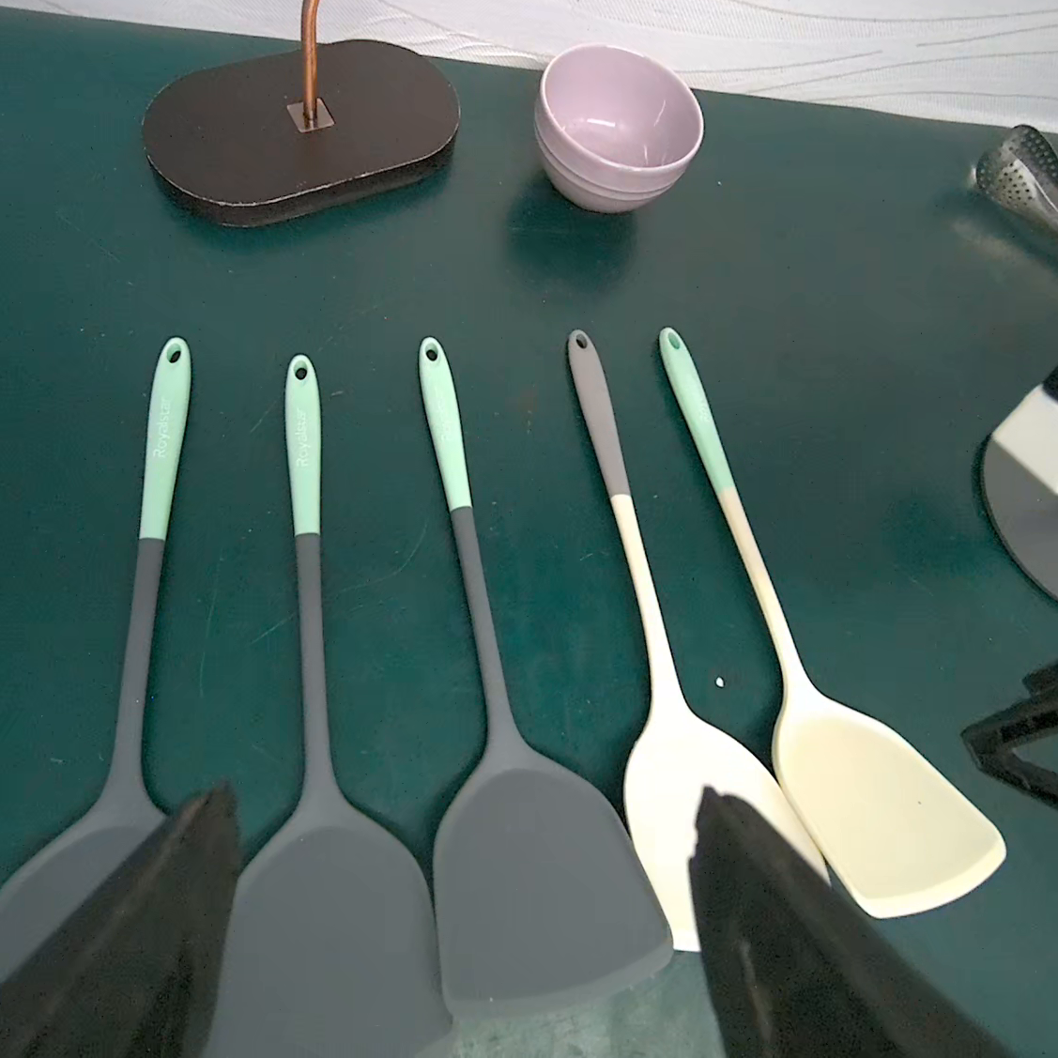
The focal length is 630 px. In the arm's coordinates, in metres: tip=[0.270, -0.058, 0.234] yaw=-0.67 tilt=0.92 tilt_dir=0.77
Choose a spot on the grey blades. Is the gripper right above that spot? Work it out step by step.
Grey blades: at (534, 868)
Spot straight below the gripper: (390, 809)
Offset right in the picture ≈ 0.066 m
Offset up in the picture ≈ -0.023 m
Picture right, in the arm's axes = (cos(yaw), sin(yaw)) = (cos(-0.67), sin(-0.67)) = (0.784, -0.621)
Picture up, in the arm's axes = (-sin(yaw), cos(yaw)) = (0.621, 0.784)
Move = offset right · picture right + offset up · picture up = 0.066 · (0.784, -0.621) + (-0.023) · (0.621, 0.784) = (0.037, -0.059) m
Goal = tip + move = (0.270, -0.058) + (0.037, -0.059) = (0.307, -0.117) m
Length of the move = √(0.037² + (-0.059)²) = 0.070 m
Lined up (within 0.02 m)? 0.070 ≥ 0.02, so no
